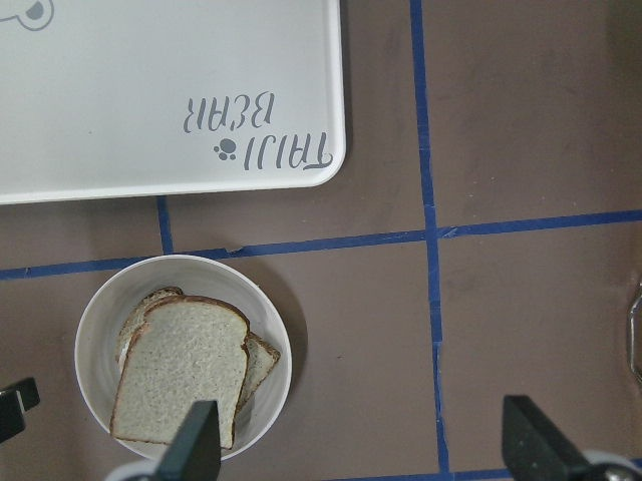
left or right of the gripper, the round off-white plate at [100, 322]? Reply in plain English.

Aligning the TCP with the round off-white plate at [100, 322] requires a shift to the left.

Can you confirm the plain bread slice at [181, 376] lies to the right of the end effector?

No

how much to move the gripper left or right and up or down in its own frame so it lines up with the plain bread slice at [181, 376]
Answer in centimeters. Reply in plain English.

The alignment correction needed for the plain bread slice at [181, 376] in the tool frame is 13.7 centimeters to the left and 8.8 centimeters down.

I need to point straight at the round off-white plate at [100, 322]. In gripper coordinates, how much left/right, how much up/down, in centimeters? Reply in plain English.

To line the gripper up with the round off-white plate at [100, 322] in its own frame, it should move 21.9 centimeters to the left and 4.8 centimeters down.

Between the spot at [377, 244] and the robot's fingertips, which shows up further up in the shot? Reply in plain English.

In the shot, the spot at [377, 244] appears further up.

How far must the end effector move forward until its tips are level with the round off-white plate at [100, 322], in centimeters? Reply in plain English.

The axial distance from the jaws to the round off-white plate at [100, 322] is 26.8 centimeters.

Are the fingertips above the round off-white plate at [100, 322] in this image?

No.

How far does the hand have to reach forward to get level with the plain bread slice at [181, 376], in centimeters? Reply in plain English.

The plain bread slice at [181, 376] lies ahead of the gripper tips, along the gripper axis, by 23.8 centimeters.

